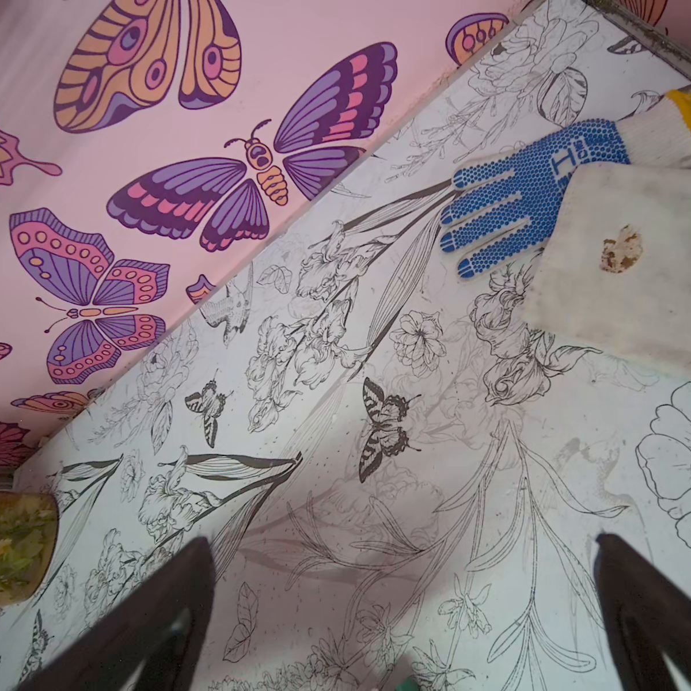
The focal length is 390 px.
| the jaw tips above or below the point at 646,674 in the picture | Above. |
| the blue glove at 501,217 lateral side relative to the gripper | Right. |
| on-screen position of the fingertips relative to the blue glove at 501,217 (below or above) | Below. |
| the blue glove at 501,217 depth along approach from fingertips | 29.8 centimetres. |
